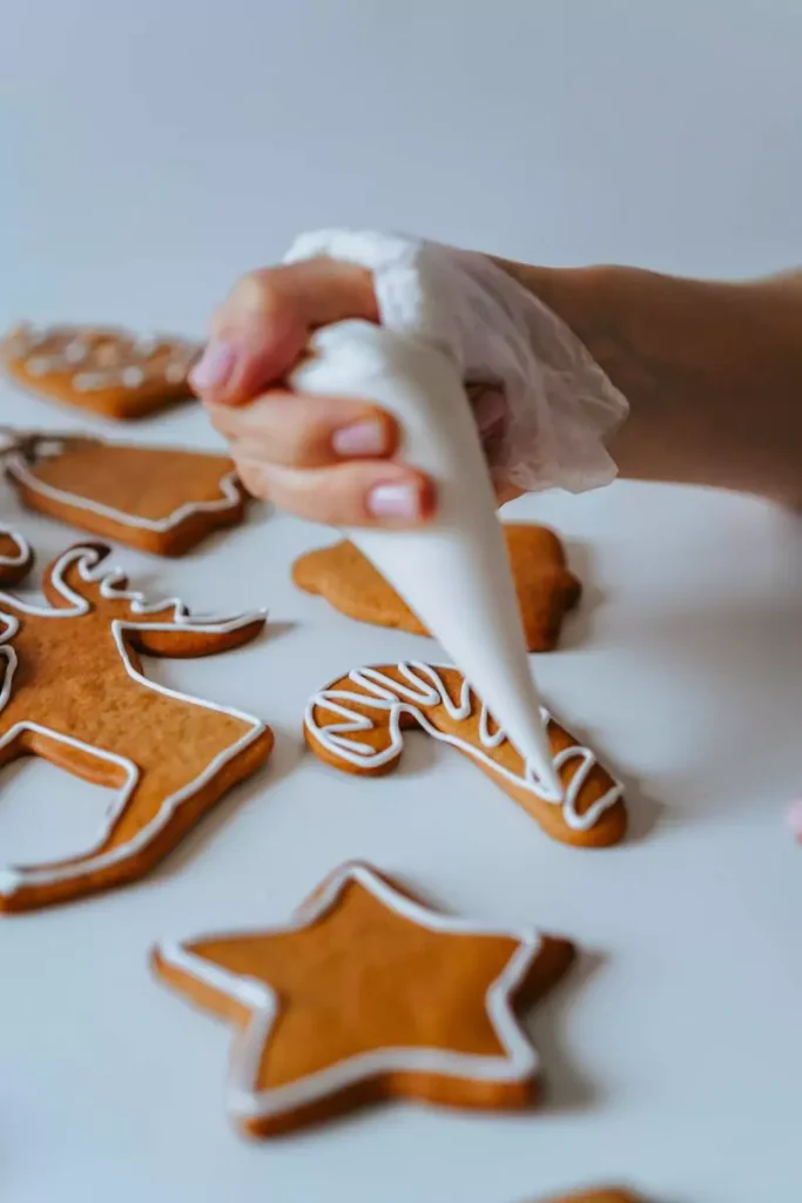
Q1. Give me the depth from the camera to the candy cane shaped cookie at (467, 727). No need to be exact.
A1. Roughly 0.42 m.

